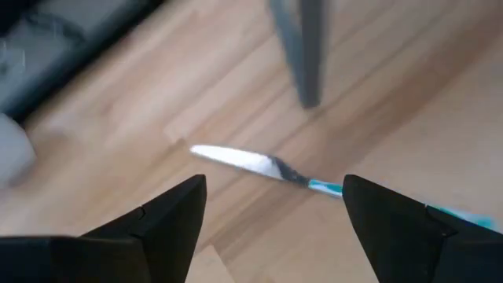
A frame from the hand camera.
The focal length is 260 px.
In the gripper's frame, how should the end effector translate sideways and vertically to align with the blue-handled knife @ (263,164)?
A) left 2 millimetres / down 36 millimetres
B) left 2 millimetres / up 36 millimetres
A) left 2 millimetres / down 36 millimetres
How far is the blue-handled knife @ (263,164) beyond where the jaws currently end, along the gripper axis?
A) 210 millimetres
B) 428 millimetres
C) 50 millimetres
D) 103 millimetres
D) 103 millimetres
